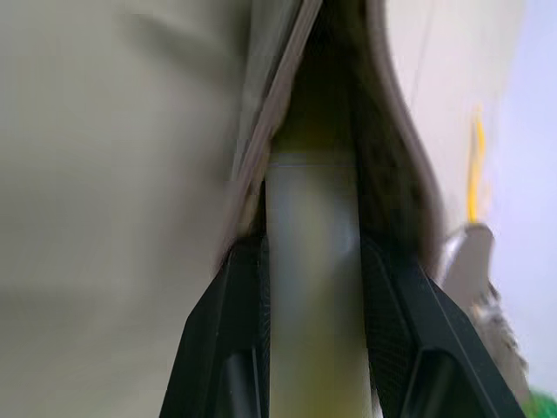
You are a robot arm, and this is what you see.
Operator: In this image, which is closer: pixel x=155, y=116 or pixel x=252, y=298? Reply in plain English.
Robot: That's pixel x=252, y=298.
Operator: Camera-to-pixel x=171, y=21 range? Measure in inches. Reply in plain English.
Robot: The camera is 4.7 inches from pixel x=171, y=21.
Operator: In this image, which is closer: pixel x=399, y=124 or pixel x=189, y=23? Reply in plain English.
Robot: Pixel x=399, y=124.
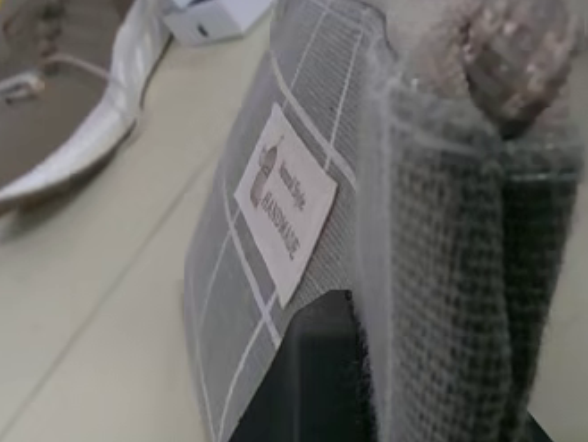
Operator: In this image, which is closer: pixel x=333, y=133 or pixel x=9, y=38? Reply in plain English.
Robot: That's pixel x=333, y=133.
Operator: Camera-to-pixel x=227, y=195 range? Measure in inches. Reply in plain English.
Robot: The camera is 6.9 inches from pixel x=227, y=195.
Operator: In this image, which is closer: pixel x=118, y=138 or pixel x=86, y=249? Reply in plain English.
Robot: Pixel x=86, y=249.
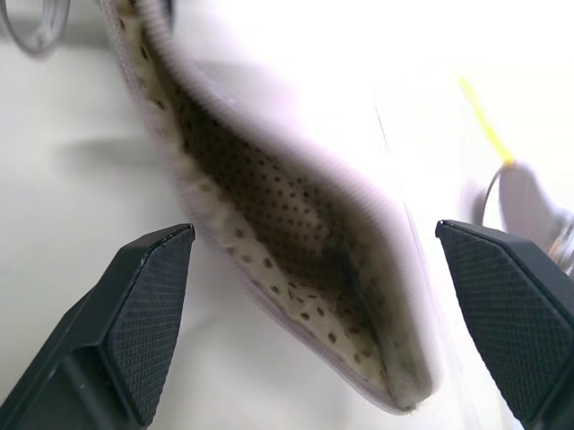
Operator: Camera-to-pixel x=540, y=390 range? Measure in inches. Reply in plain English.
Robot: The camera is 2.5 inches from pixel x=540, y=390.
